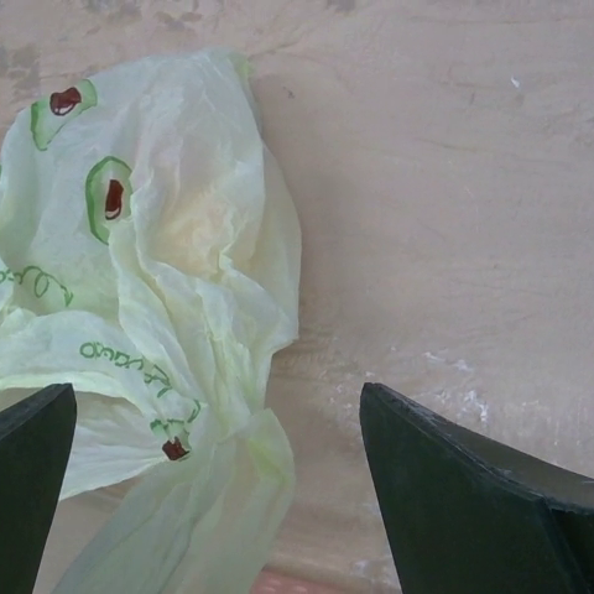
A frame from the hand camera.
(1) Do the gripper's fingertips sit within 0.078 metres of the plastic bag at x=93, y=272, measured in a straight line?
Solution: nope
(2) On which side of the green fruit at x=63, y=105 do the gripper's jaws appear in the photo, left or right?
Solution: right
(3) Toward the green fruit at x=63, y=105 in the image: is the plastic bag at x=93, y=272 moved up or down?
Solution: up
